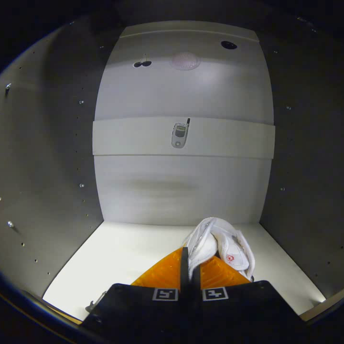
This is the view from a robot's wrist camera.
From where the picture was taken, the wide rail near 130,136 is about 262 mm away.
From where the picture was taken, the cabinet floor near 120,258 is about 195 mm away.
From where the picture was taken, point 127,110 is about 254 mm away.
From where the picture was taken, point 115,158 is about 272 mm away.
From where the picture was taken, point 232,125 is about 248 mm away.
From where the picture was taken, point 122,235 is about 261 mm away.
